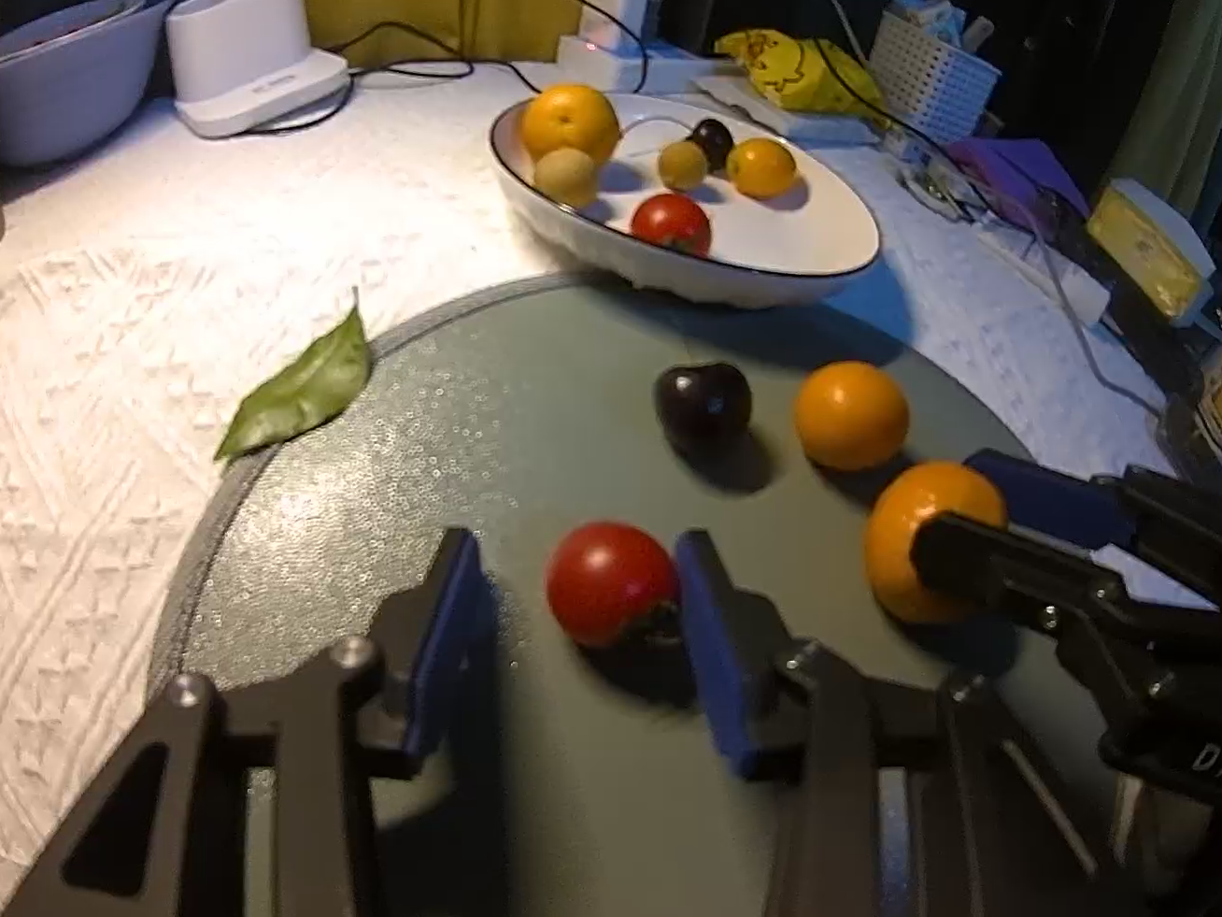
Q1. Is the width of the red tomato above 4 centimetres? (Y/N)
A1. N

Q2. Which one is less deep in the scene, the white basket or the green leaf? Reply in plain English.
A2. Comparing the white basket with the green leaf, the nearer to the camera is the green leaf.

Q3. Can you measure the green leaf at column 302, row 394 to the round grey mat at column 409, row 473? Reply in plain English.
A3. Going straight from the green leaf to the round grey mat covers 4.1 centimetres.

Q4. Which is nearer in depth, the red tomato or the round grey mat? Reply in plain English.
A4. Between the red tomato and the round grey mat, the one closer to the camera is the red tomato.

